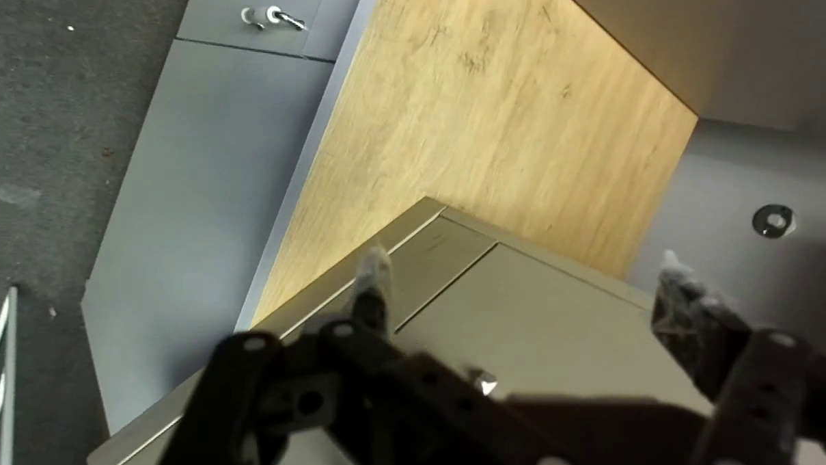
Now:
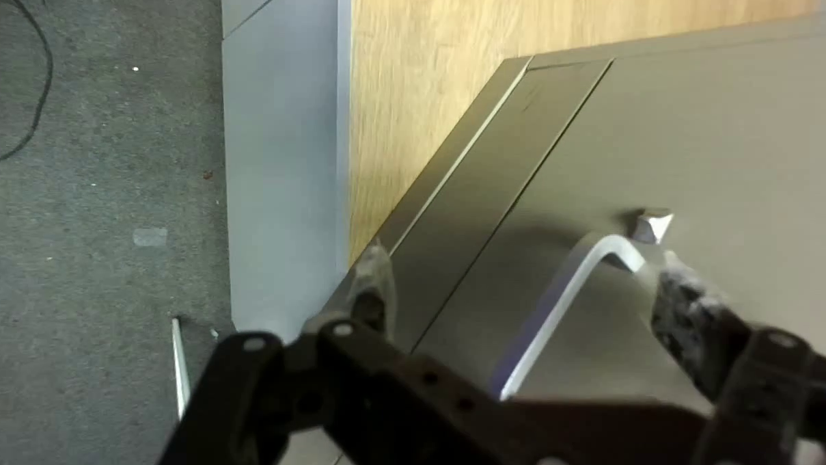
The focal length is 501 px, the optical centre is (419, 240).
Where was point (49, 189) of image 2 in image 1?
out of view
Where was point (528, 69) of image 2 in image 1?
[440, 215]
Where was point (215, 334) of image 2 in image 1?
[53, 313]
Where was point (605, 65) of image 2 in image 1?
[492, 243]
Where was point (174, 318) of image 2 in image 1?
[13, 285]
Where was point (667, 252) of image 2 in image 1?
hidden
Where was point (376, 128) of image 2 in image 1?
[311, 223]
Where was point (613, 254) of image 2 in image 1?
hidden
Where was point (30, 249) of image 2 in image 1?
out of view
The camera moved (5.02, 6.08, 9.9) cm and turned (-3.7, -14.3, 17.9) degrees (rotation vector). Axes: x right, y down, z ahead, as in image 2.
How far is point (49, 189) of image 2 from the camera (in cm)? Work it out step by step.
In image 1: out of view, so can't triangulate
Depth by eye ≈ 104.3 cm
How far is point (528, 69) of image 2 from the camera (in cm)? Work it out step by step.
In image 1: (440, 215)
Lens distortion: small
Without the rotation = (440, 215) rotated by (3.7, 14.3, -17.9) degrees = (553, 156)
Parallax in y = 156 - 69 = 87 px
Pixels from centre = 156 - 240 = -84 px
Depth = (focal length · move down - pixels from centre · move ahead) / parallax = (501 · 6.08 - (-84) · 9.9) / 87 = (3046.08 - (-831.6)) / 87 = 3877.68 / 87 = 44.6 cm
